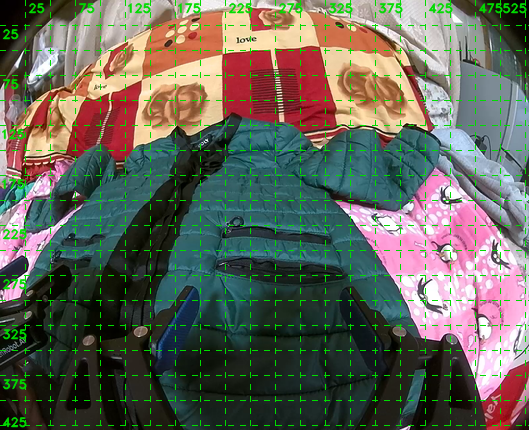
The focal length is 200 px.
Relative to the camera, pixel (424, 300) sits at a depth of 16.8 centimetres.
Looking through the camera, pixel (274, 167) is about 39.6 centimetres away.
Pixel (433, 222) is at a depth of 26.8 centimetres.
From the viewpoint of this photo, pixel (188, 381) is 10.0 centimetres away.
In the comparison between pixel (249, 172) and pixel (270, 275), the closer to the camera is pixel (270, 275).
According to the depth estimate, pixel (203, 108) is 41.7 centimetres from the camera.
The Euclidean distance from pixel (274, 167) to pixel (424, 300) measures 34.9 centimetres.
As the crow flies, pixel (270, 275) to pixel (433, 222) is 31.0 centimetres.
